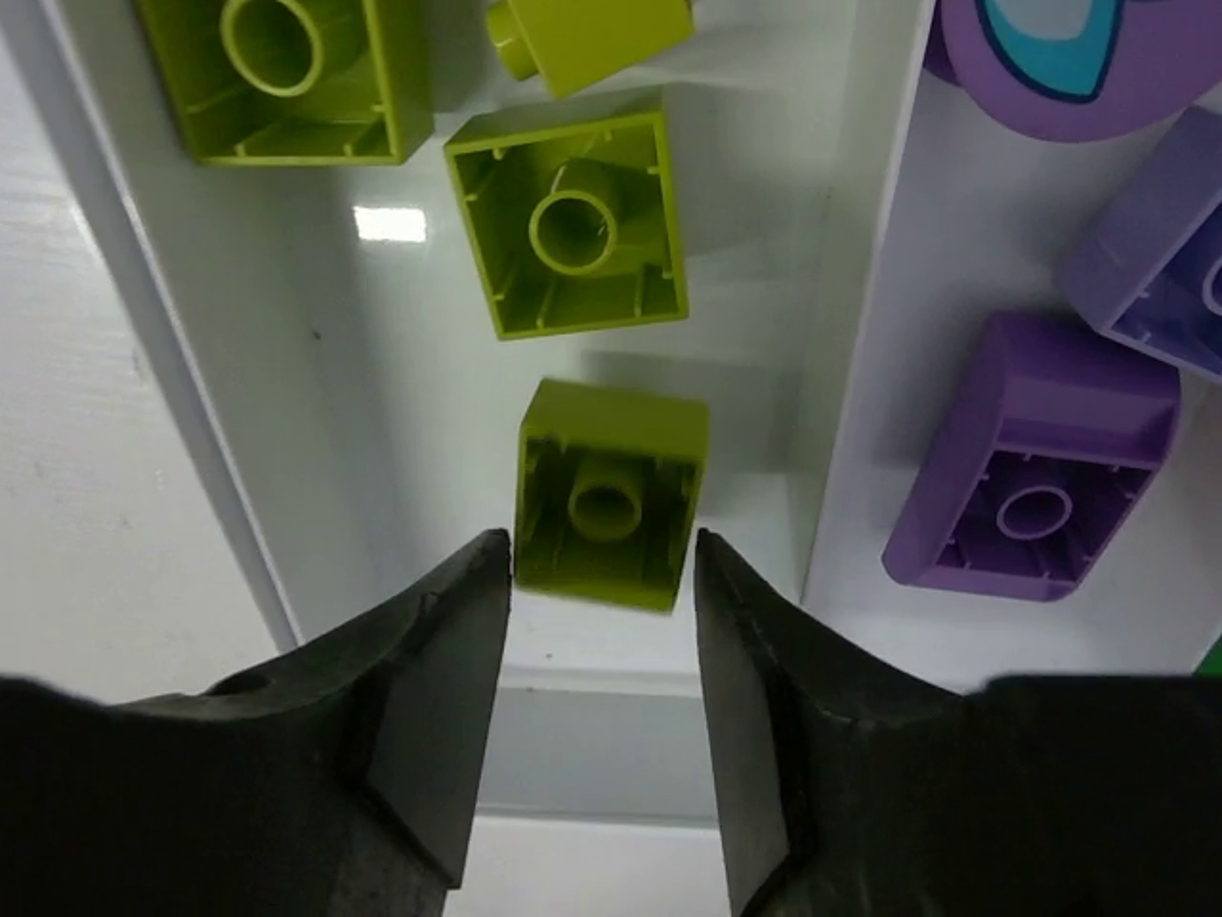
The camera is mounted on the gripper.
1. Tap the purple brick at pixel (1054, 438) on its right side, camera view. Does the purple brick at pixel (1054, 438) end up farther or closer, relative to the green curved brick at pixel (613, 457)?
Options: farther | closer
closer
2. If a vertical line swept across the image from right to left, which would it hit last: the purple brick at pixel (1054, 438) or the green curved brick at pixel (613, 457)?
Options: the green curved brick | the purple brick
the green curved brick
